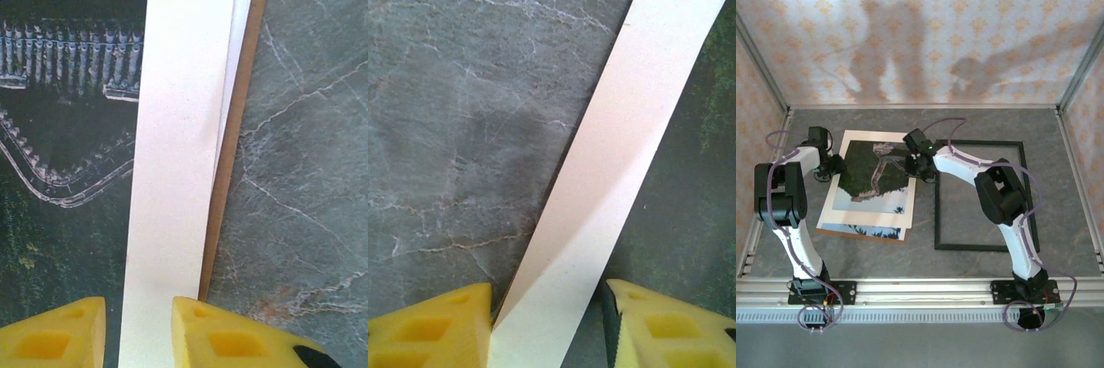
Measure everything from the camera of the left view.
The straight-line distance between the gripper tips and the backing board at <230, 163> is 52 mm.
